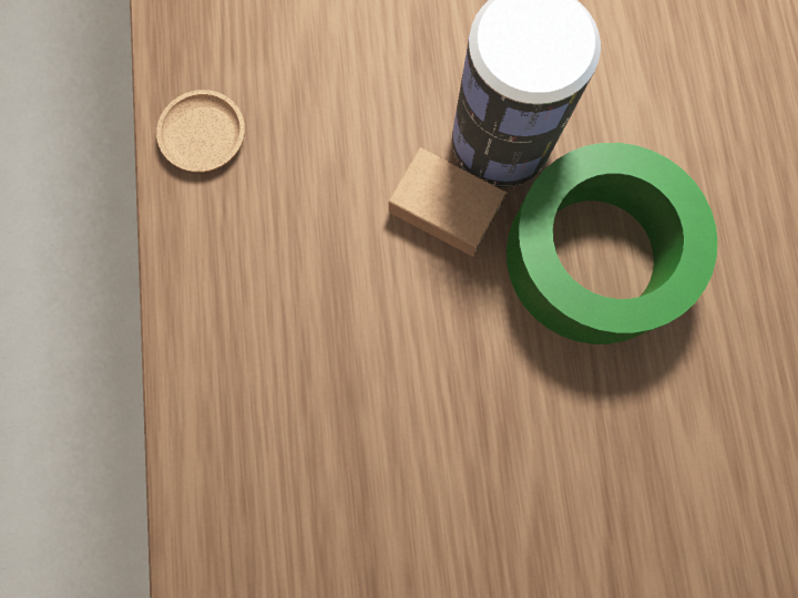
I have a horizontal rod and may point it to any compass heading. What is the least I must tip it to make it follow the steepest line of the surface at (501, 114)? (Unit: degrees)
90°

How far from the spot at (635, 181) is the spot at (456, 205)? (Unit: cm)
10.8 centimeters

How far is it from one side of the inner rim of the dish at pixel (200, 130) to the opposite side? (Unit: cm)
5.2 centimeters

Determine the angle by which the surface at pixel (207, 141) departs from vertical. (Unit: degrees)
90°

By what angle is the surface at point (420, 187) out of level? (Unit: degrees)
0°

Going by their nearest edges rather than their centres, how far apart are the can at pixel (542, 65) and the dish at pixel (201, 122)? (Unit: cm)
13.7 centimeters

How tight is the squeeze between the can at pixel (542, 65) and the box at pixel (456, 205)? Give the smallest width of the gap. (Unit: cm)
0.4 centimeters

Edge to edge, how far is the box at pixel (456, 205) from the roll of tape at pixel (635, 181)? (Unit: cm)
1.2 centimeters

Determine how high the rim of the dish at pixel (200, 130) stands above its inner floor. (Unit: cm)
0.7 centimeters

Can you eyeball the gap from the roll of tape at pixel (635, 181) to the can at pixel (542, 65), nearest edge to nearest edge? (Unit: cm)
0.8 centimeters

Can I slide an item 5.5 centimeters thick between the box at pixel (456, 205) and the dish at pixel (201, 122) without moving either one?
yes

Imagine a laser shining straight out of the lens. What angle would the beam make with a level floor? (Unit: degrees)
78°

